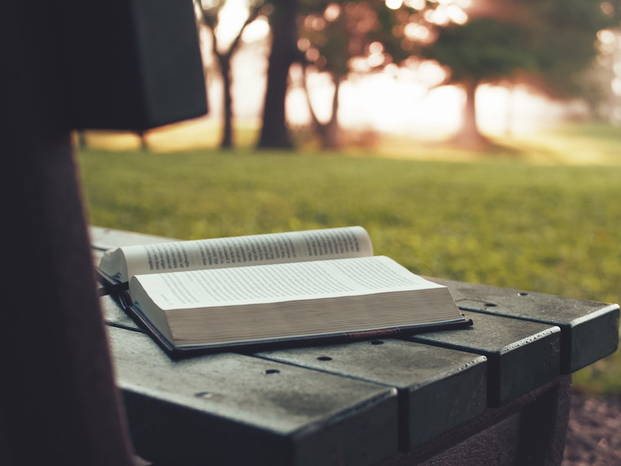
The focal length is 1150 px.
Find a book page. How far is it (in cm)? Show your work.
Location: (276, 283)
Endpoints: (132, 291), (440, 286)
Apparent size = sqrt((440 - 132)**2 + (291 - 286)**2) = 308 px
Real size ~ 20.4 cm
Distance = focal length * real size / apparent size = 1150 * 20.4 / 308 = 76.2 cm
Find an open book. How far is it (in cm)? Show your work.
Location: (272, 292)
Endpoints: (104, 279), (452, 298)
Apparent size = sqrt((452 - 104)**2 + (298 - 279)**2) = 349 px
Real size ~ 22.5 cm
Distance = focal length * real size / apparent size = 1150 * 22.5 / 349 = 74.1 cm
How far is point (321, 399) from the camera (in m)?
0.604
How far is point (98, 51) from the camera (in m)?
0.484
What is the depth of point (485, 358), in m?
0.682
